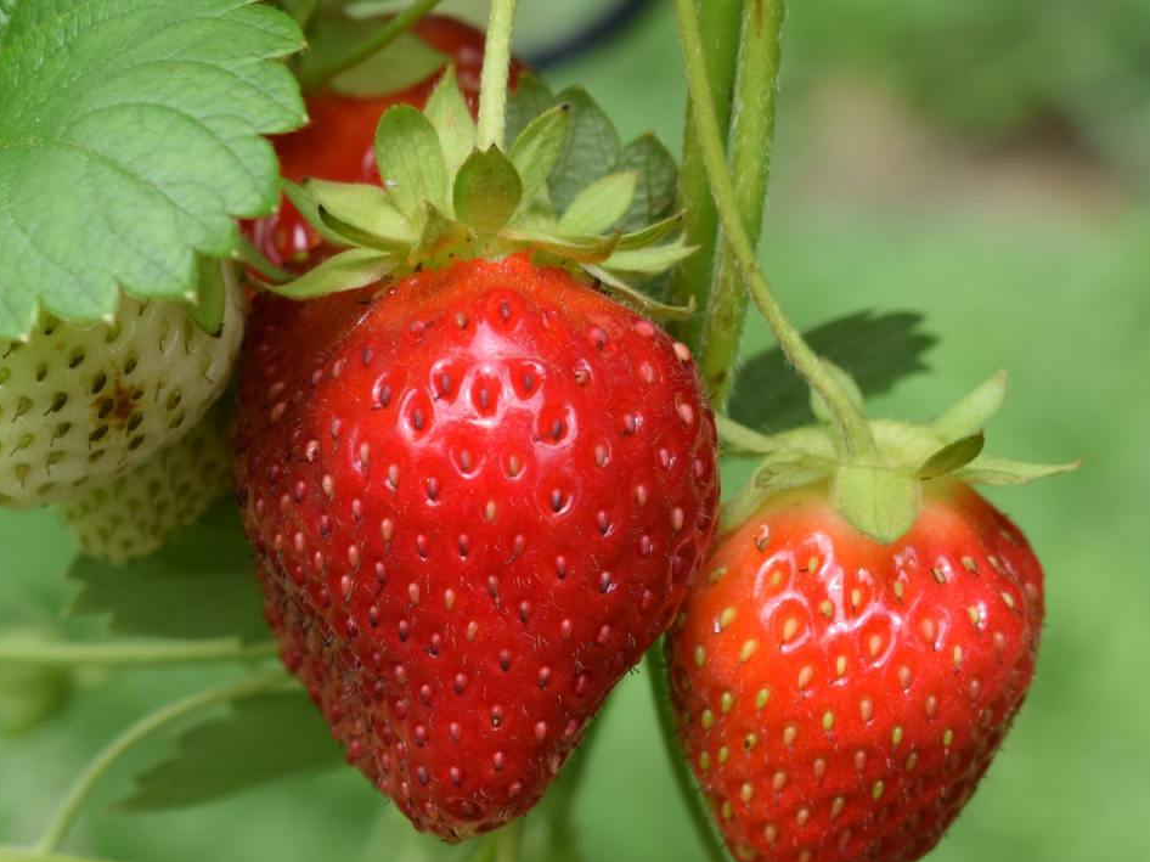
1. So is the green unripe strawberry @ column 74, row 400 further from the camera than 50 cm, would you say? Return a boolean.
False
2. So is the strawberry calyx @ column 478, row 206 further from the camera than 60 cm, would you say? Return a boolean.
False
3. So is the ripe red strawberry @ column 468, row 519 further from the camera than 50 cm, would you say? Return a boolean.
False
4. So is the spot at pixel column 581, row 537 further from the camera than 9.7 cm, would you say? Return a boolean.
True
